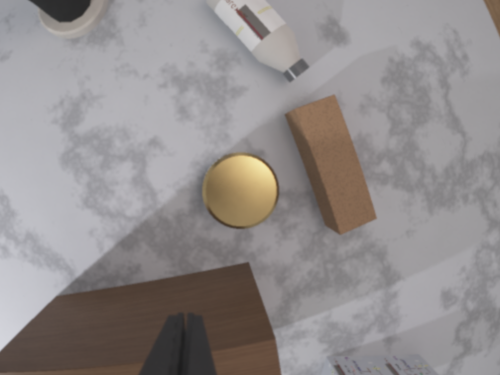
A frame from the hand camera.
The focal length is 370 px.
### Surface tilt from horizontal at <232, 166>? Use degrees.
0°.

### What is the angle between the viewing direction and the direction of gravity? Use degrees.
8°.

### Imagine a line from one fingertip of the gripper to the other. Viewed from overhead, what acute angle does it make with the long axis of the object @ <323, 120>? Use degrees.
69°.

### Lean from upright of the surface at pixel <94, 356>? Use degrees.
0°.

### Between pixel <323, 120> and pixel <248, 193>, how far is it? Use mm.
113mm.

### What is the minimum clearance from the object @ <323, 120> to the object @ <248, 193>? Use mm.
40mm.

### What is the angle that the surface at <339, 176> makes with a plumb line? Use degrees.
90°.

